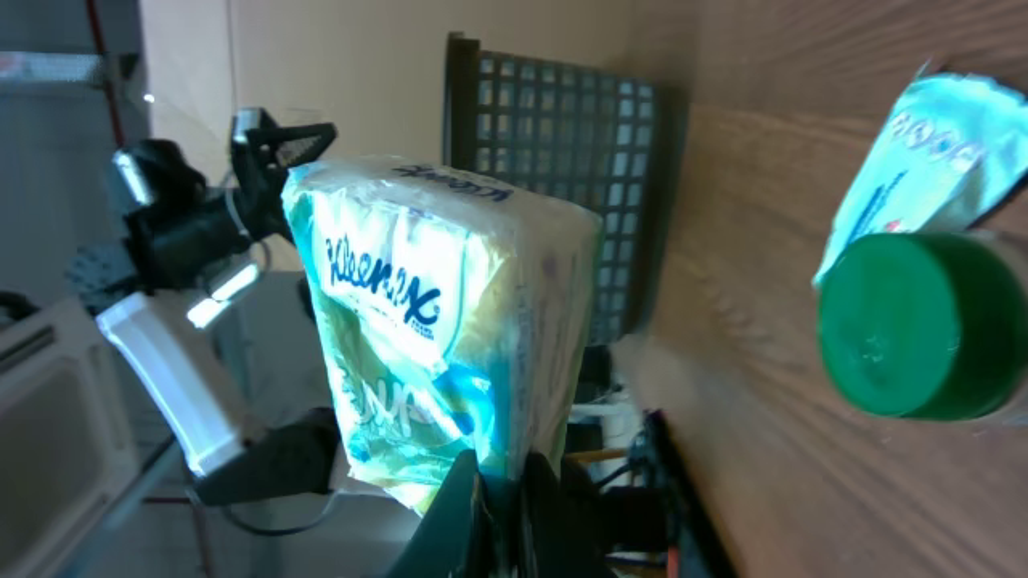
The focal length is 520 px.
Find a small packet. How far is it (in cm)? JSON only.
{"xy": [943, 167], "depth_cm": 22.6}
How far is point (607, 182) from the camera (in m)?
0.616
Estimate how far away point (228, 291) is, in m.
0.542
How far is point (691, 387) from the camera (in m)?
0.550
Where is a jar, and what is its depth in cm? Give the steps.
Pixel: (922, 312)
Edges: (923, 233), (923, 418)
Apparent size = 418 - 233 = 185 px
True size ≈ 6.1 cm
Depth = focal length · true size / apparent size = 520 · 6.1 / 185 = 17.1 cm
